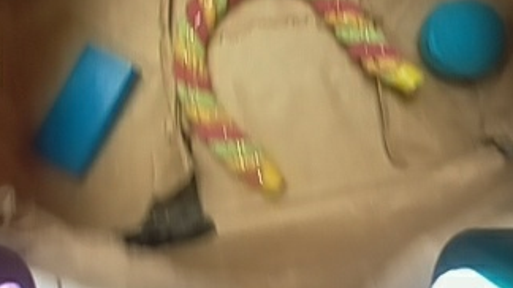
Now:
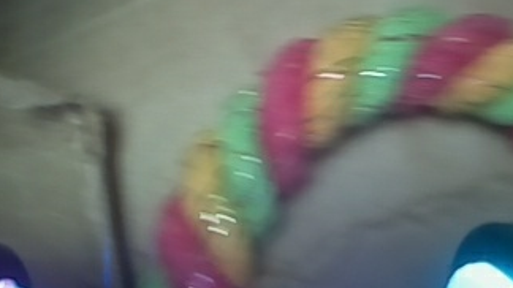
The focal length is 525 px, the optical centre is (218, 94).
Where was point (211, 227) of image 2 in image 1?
[204, 6]
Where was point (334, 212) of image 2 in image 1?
[246, 14]
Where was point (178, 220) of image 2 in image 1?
[194, 2]
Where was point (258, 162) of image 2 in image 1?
out of view
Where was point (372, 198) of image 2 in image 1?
[260, 12]
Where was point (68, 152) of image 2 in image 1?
out of view
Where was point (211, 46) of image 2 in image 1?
out of view
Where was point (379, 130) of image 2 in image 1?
out of view
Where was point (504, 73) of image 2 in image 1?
out of view
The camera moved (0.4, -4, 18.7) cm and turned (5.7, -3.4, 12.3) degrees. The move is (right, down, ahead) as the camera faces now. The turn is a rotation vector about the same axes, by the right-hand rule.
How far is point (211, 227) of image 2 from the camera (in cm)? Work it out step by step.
In image 1: (204, 6)
Lens distortion: small
Corrected for the turn = (204, 6) rotated by (-5.7, 3.4, -12.3) degrees = (222, 60)
Parallax in y = 60 - 227 = -167 px
Pixels from centre = 60 - 94 = -34 px
Depth = (focal length * move down - pixels from centre * move ahead) / parallax = (525 * (-4) - (-34) * 18.7) / (-167) = (-2100 - (-635.8)) / (-167) = -1464.2 / (-167) = 8.8 cm
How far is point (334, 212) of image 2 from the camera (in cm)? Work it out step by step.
In image 1: (246, 14)
Lens distortion: small
Corrected for the turn = (246, 14) rotated by (-5.7, 3.4, -12.3) degrees = (265, 59)
Parallax in y = 59 - 212 = -153 px
Pixels from centre = 59 - 94 = -35 px
Depth = (focal length * move down - pixels from centre * move ahead) / parallax = (525 * (-4) - (-35) * 18.7) / (-153) = (-2100 - (-654.5)) / (-153) = -1445.5 / (-153) = 9.4 cm
